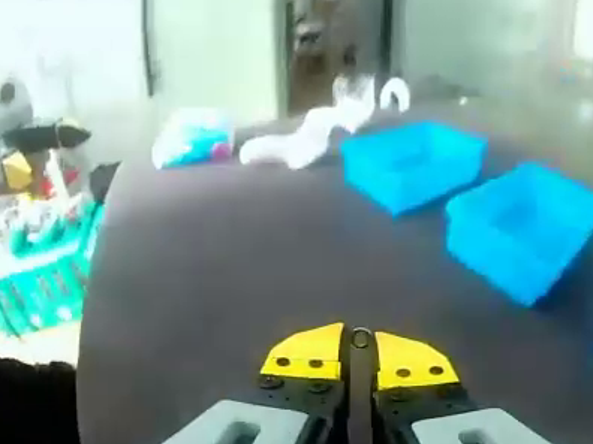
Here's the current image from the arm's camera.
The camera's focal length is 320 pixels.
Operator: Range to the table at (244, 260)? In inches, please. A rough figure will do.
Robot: About 12 in.
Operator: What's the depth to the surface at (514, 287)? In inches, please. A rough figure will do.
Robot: The depth is 8 in.
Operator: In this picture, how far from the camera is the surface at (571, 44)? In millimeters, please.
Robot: About 294 mm.
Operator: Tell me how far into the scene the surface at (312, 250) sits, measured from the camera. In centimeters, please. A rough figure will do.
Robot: 31 cm.
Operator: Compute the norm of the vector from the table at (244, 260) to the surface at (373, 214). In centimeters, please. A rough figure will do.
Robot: Roughly 15 cm.
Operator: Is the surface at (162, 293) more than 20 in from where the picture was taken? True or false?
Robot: false
